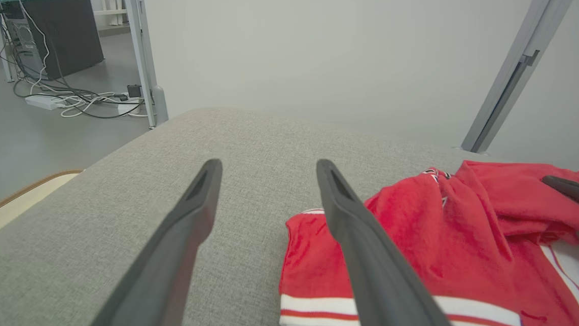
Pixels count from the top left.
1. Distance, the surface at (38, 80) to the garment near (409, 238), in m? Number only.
2.053
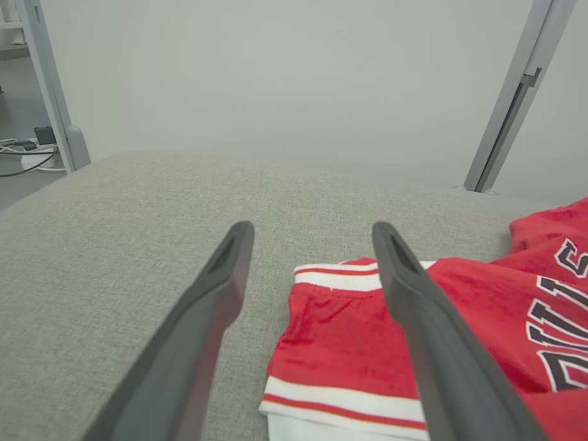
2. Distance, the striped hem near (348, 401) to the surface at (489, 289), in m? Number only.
0.109
